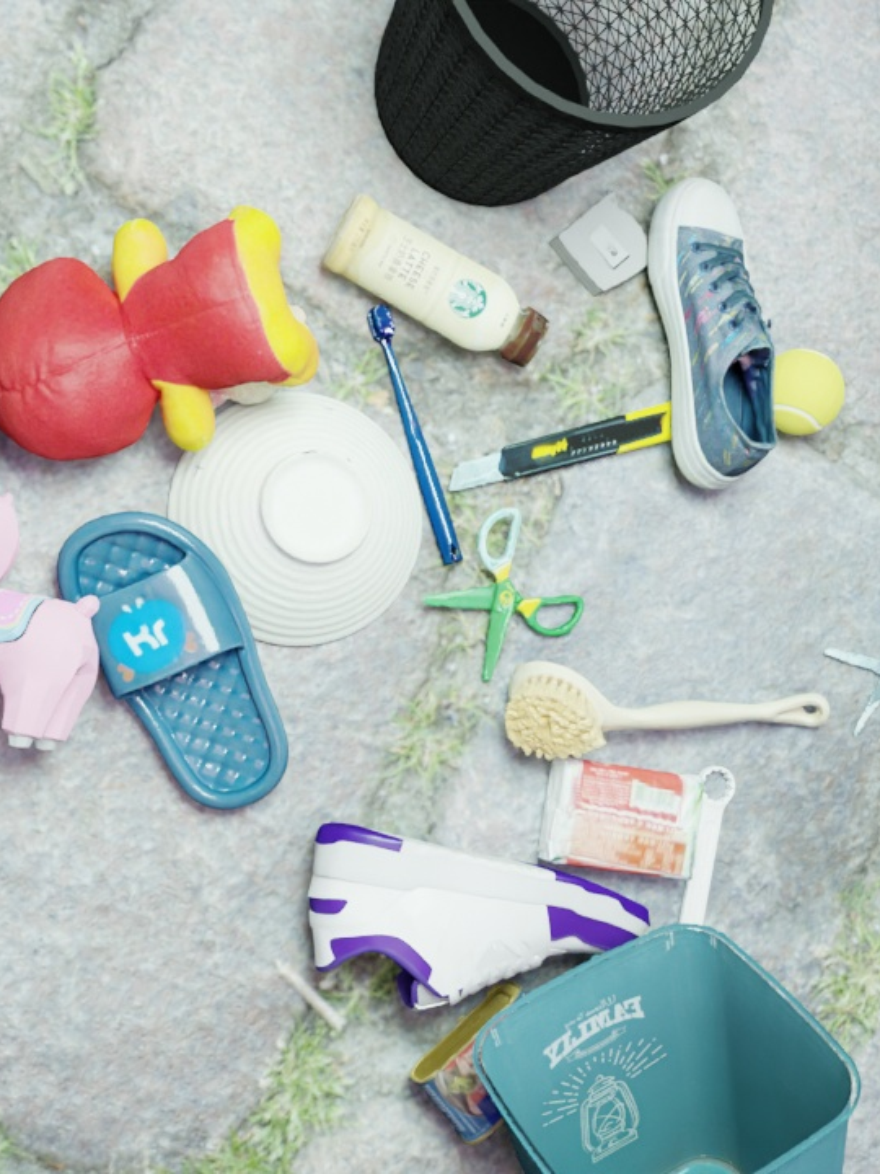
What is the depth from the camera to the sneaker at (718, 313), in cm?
109.9
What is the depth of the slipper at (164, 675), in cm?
96.7
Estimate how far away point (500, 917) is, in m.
0.969
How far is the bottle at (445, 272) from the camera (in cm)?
105.0
